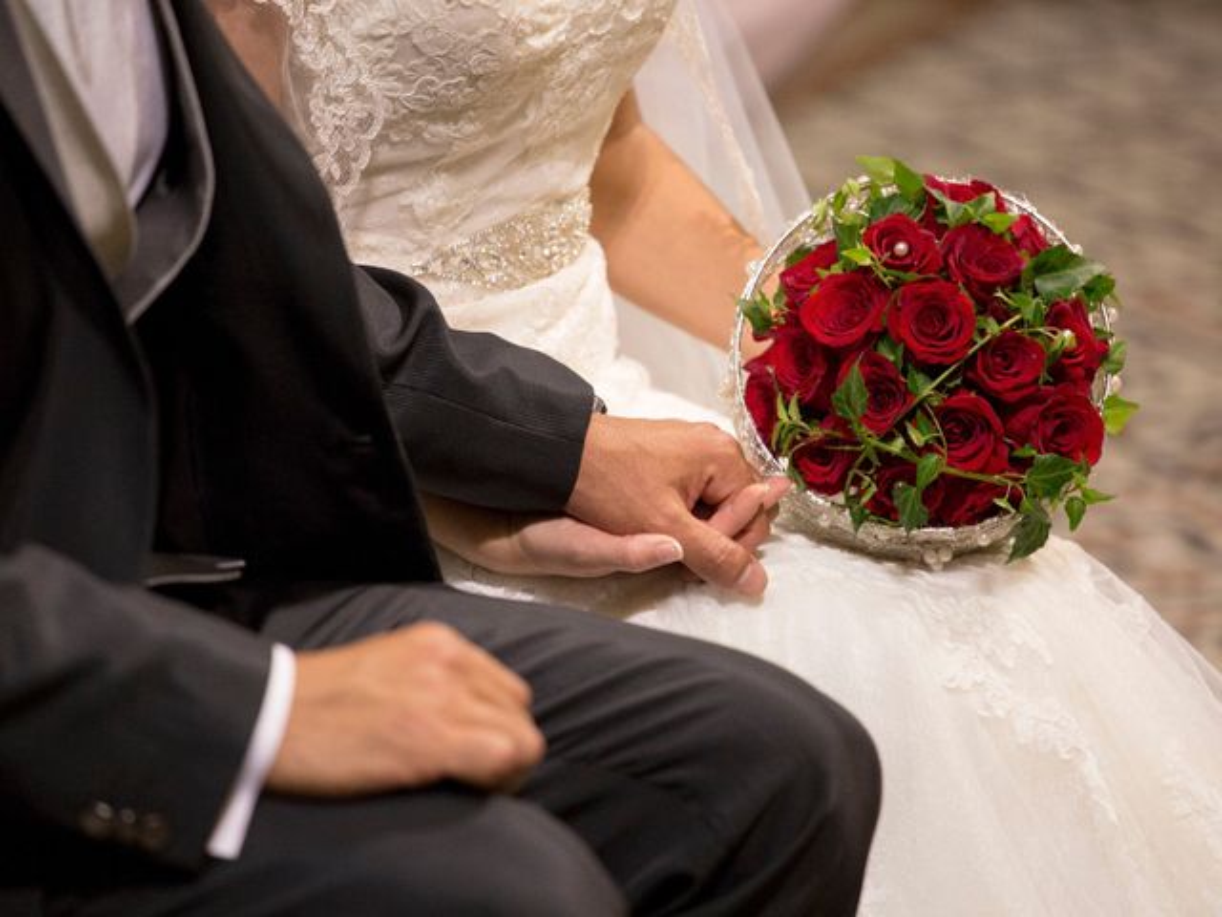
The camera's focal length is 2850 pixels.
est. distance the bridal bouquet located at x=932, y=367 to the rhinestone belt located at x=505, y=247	0.35 m
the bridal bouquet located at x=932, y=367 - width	0.24 m
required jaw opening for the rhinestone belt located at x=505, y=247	0.05 m
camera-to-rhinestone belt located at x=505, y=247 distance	1.96 m
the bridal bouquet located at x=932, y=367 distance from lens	1.76 m
